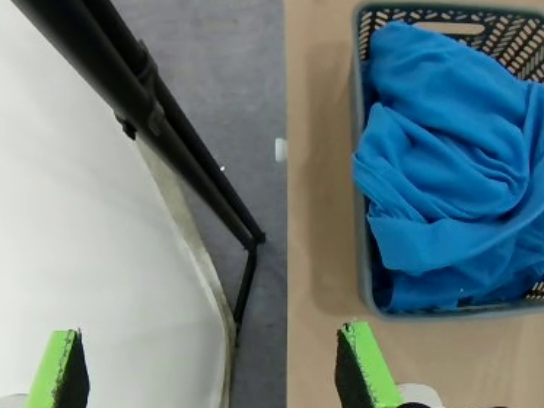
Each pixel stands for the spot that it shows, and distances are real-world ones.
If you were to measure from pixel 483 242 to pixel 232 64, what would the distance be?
1264 mm

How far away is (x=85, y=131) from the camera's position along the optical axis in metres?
1.01

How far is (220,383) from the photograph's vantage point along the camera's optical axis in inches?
51.82

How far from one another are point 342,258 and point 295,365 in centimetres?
12.5

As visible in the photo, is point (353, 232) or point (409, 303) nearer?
point (409, 303)

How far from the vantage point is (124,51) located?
323 millimetres

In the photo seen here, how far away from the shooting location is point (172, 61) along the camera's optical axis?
1.55 metres

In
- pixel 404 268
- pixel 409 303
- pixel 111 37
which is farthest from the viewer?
pixel 409 303

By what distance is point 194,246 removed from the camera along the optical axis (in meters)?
1.41

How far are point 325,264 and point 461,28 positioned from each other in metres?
0.29

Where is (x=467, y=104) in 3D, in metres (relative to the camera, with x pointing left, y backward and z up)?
(-0.165, -0.421, 0.083)

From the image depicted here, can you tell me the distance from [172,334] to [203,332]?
0.21 meters

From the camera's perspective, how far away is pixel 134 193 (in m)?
1.18

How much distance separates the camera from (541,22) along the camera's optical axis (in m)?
0.48

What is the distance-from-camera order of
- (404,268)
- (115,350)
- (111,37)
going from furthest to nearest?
(115,350)
(404,268)
(111,37)

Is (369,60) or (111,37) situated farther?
(369,60)

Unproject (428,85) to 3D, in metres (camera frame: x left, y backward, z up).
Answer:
(-0.130, -0.421, 0.098)

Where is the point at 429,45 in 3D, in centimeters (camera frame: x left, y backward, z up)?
(-13.5, -42.4, 13.3)

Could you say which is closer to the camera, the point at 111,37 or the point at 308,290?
the point at 111,37

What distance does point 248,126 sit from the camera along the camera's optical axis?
4.937 ft

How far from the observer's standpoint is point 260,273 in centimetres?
143.4

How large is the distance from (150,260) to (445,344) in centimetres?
66.3

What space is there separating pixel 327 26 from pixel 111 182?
600mm
